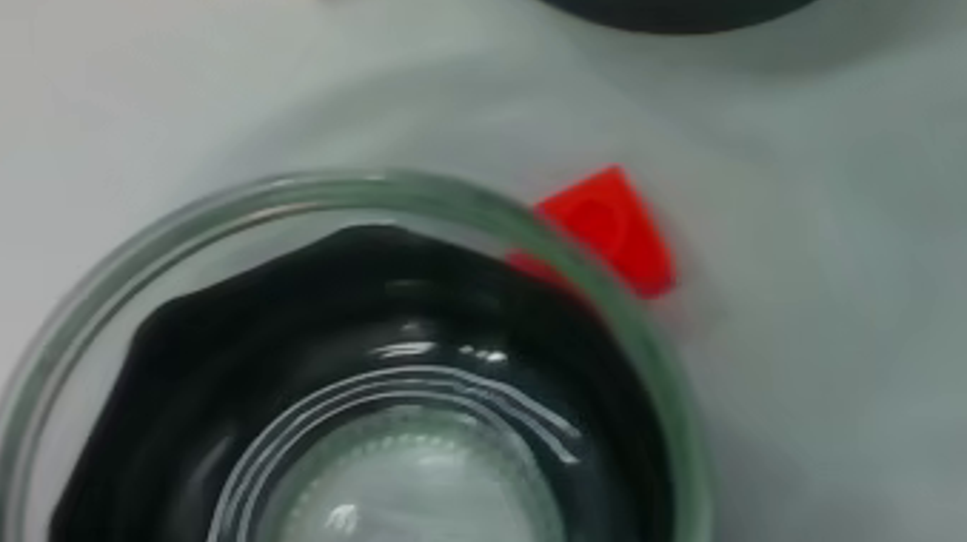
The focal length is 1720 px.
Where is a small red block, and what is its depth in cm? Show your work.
Pixel: (600, 209)
Edge pixels: (577, 186), (674, 283)
Size in the image = √((674 − 577)² + (283 − 186)²) = 137 px
True size ≈ 1.8 cm
Depth = focal length × true size / size in the image = 1720 × 1.8 / 137 = 22.6 cm
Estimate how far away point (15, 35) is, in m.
0.242
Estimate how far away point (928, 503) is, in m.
0.222
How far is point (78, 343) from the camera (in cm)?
19.4
